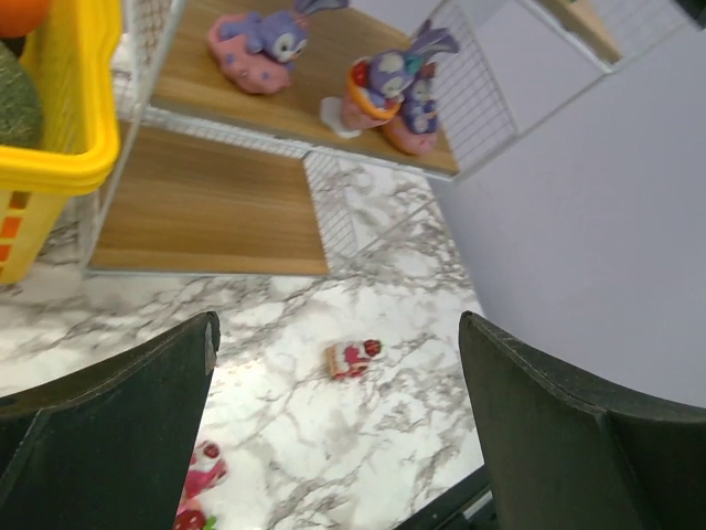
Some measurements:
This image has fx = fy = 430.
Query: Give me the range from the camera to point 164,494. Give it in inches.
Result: Somewhere near 4.3 in.
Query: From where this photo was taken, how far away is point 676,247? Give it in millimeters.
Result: I'd say 613 mm.
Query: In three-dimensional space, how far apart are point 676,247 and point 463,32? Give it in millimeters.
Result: Somewhere around 446 mm.
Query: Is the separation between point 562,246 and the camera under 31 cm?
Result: No
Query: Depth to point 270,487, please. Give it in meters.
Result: Roughly 0.451 m.
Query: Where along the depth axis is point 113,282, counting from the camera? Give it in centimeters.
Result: Approximately 43.8 cm.
